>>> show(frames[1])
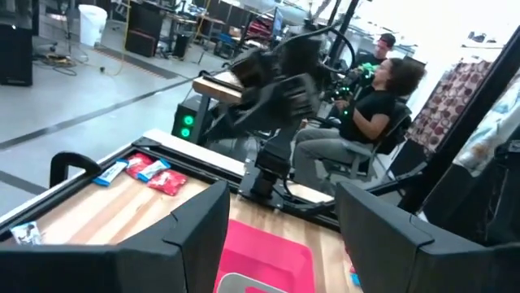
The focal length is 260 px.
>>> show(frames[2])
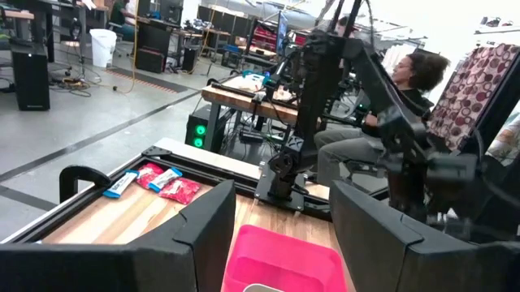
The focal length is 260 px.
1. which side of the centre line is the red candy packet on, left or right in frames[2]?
left
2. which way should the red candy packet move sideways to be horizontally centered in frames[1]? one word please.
right
